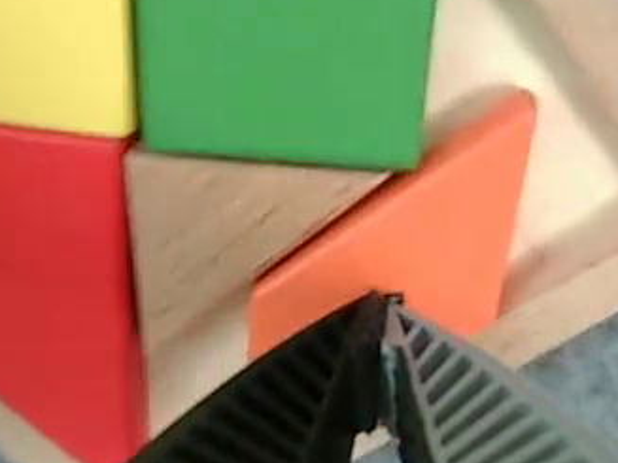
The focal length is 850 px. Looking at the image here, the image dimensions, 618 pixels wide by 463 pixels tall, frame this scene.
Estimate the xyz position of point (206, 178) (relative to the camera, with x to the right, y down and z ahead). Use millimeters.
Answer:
(-13, -7, 114)

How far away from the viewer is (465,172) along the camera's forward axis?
111 mm

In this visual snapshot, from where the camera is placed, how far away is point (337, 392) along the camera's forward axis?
109 mm

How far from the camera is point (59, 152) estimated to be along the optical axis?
0.11m

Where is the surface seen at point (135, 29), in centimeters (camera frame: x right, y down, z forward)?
(-2.1, -2.5, 10.7)

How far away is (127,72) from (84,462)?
6.7 cm

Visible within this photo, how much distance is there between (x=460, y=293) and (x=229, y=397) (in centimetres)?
3.6

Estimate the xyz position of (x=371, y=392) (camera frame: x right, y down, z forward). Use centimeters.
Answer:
(0.9, 2.2, 11.9)

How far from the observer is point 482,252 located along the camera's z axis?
117 mm

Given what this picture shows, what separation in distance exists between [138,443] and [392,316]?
1.91 inches

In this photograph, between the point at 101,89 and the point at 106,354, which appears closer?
the point at 101,89

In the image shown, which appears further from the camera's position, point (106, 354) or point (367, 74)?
point (106, 354)

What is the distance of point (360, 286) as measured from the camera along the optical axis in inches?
4.77

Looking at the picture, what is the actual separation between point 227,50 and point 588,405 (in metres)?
0.08

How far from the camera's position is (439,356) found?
0.366 ft

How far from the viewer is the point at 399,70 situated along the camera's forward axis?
103 millimetres

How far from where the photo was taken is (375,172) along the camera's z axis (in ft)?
0.36

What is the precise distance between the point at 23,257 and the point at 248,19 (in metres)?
0.05

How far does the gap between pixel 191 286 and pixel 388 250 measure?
0.092ft

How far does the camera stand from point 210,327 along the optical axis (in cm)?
12.8

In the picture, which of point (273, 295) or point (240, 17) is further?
point (273, 295)
